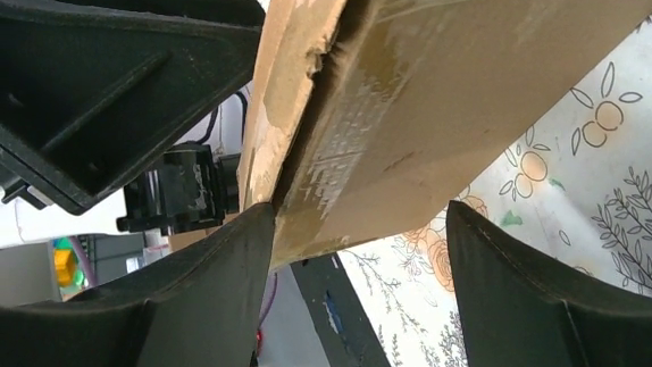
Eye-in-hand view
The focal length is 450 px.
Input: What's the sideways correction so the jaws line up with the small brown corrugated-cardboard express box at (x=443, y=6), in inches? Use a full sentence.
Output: The TCP must translate sideways to align with the small brown corrugated-cardboard express box at (x=443, y=6), by 0.7 inches right.
